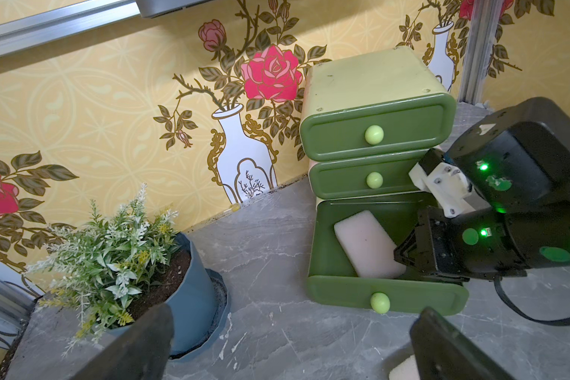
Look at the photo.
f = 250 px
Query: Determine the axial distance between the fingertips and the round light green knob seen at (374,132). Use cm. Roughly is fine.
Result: Estimated 23 centimeters.
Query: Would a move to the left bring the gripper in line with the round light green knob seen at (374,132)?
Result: No.
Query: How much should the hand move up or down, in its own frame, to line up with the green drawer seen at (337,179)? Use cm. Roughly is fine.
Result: The gripper's vertical error to the green drawer seen at (337,179), expressed in its own frame, is 8 centimeters down.
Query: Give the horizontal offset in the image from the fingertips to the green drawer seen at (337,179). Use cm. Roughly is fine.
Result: For the green drawer seen at (337,179): 7 centimeters right.
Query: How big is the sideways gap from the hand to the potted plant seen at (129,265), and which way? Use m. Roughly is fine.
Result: 0.18 meters left, roughly.
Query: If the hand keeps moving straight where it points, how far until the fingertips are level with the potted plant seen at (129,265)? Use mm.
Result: The potted plant seen at (129,265) is 147 millimeters ahead.
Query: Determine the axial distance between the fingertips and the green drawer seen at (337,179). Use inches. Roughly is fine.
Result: The green drawer seen at (337,179) is 10 inches ahead.
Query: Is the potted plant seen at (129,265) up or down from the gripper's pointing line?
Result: To aim directly at the potted plant seen at (129,265), the end effector must shift, in its own frame, down.
